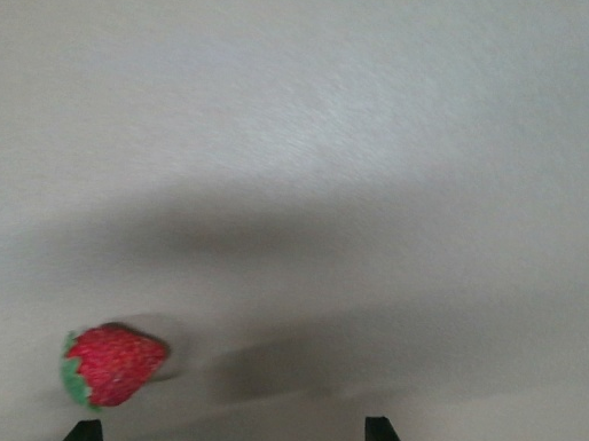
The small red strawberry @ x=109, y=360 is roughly 1.2 inches across.
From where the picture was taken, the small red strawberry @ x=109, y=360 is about 6.4 inches away.
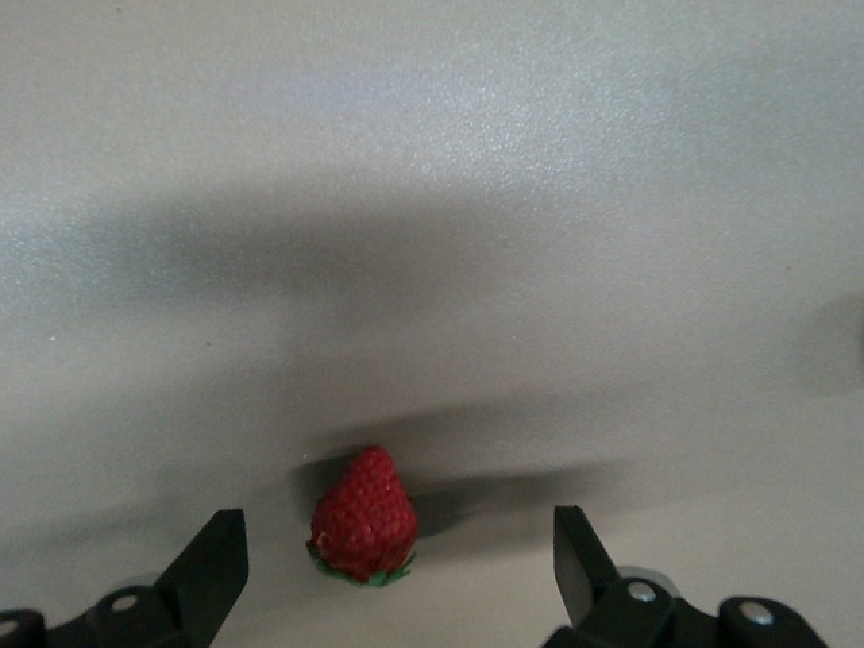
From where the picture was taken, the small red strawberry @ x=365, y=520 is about 5.7 inches away.
